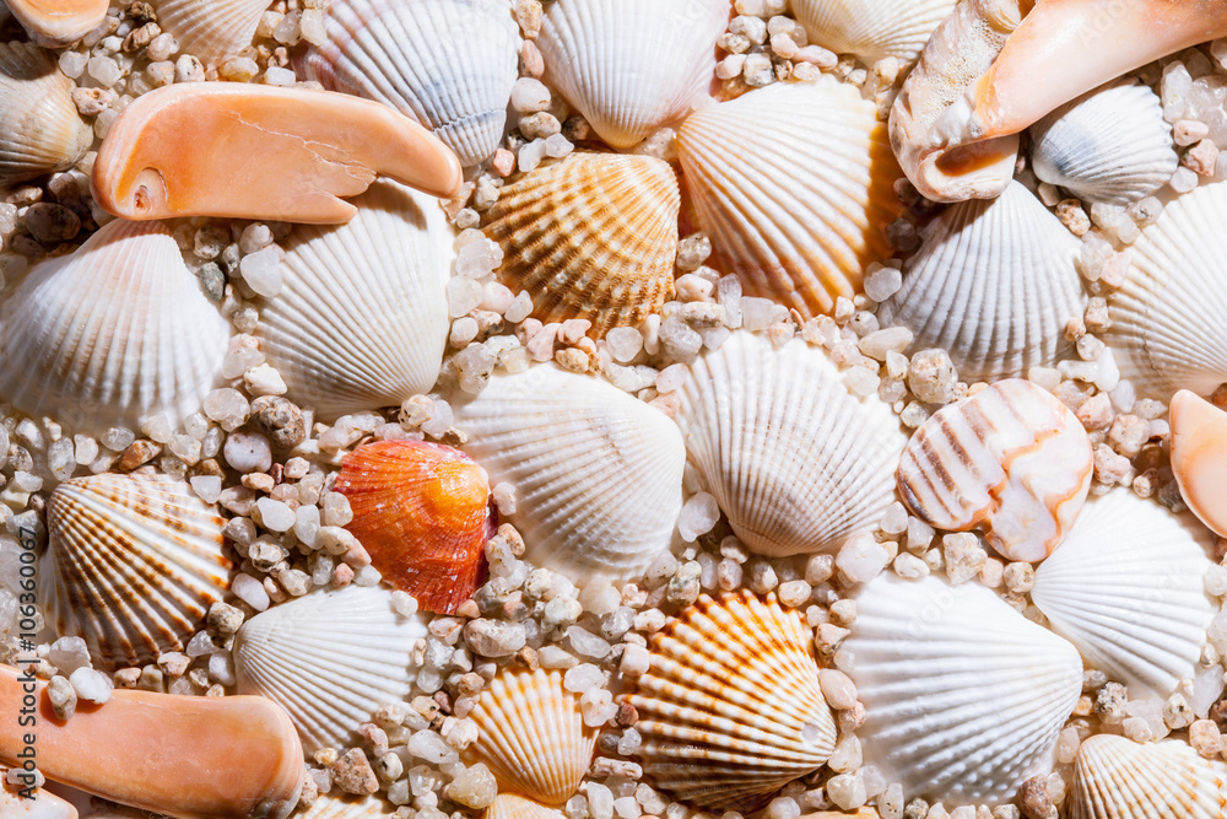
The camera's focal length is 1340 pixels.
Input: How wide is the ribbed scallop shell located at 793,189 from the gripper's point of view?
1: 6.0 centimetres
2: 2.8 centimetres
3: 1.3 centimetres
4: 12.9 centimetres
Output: 2
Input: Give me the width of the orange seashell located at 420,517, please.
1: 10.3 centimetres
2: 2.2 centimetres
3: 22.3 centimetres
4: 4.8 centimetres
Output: 2
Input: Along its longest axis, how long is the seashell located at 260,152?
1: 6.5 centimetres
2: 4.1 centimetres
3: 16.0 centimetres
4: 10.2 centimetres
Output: 2
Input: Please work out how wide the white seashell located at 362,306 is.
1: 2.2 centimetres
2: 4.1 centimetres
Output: 1
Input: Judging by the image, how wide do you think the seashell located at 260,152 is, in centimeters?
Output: 1.5 centimetres
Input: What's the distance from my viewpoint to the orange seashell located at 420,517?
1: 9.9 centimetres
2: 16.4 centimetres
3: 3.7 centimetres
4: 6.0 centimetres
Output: 2
